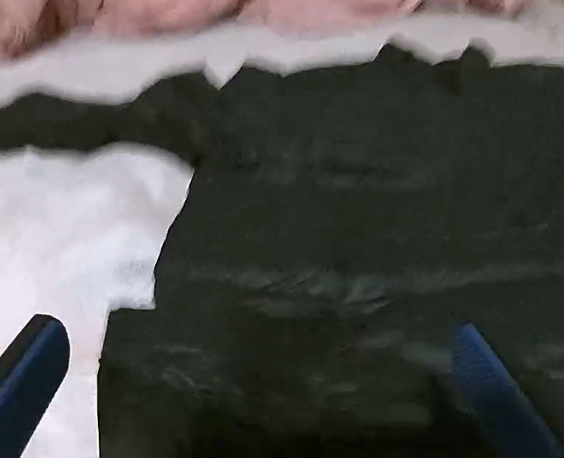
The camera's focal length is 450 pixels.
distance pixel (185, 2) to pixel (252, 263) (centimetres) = 74.8
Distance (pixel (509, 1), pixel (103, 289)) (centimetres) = 115.2
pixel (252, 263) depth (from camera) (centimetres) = 24.3
